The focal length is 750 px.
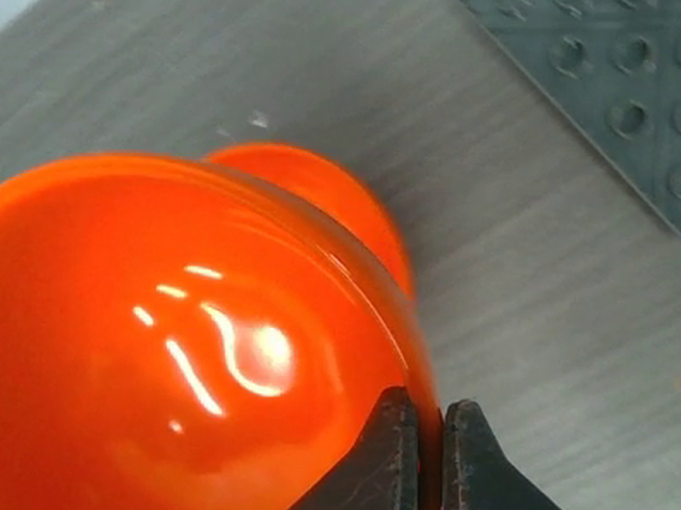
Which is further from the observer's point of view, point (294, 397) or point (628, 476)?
point (628, 476)

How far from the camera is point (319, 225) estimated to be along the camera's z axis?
0.415 ft

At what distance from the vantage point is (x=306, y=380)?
0.166 meters

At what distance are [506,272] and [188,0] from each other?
0.187 meters

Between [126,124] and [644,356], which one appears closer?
[644,356]

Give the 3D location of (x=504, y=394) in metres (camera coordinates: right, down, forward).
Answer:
(0.070, 0.059, 0.308)

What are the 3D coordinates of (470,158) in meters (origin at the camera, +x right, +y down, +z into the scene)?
(0.055, -0.040, 0.309)

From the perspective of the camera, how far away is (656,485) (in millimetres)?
285

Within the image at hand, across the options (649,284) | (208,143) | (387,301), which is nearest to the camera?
(387,301)

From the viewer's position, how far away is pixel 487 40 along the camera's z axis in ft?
0.999

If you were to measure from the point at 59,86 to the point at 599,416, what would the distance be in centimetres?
29.4

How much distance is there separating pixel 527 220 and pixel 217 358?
0.171 meters

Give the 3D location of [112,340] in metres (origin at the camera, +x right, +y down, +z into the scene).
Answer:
(-0.050, 0.019, 0.172)

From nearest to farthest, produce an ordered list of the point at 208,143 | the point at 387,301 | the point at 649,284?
1. the point at 387,301
2. the point at 649,284
3. the point at 208,143

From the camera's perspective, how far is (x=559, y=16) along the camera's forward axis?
0.899 ft

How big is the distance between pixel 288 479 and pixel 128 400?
0.133 ft

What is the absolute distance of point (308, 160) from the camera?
27.6 cm

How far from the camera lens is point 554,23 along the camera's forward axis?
275 millimetres

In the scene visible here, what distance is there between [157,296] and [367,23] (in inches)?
7.66

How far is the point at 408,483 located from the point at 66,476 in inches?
4.17

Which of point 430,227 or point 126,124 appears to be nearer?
point 430,227

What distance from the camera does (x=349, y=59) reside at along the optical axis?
0.327m

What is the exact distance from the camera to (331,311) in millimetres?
158
